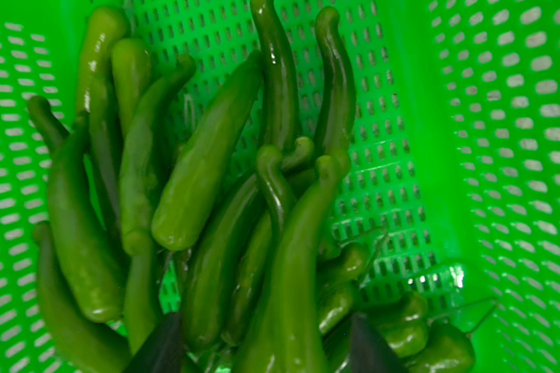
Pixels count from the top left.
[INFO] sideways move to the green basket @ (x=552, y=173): right: 9.4 cm
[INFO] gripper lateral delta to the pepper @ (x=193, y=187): left: 3.4 cm
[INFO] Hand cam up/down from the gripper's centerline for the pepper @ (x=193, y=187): up
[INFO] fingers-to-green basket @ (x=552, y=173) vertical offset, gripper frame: up: 3.0 cm
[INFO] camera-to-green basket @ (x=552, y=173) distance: 11.1 cm
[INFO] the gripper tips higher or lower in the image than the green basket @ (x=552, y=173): lower
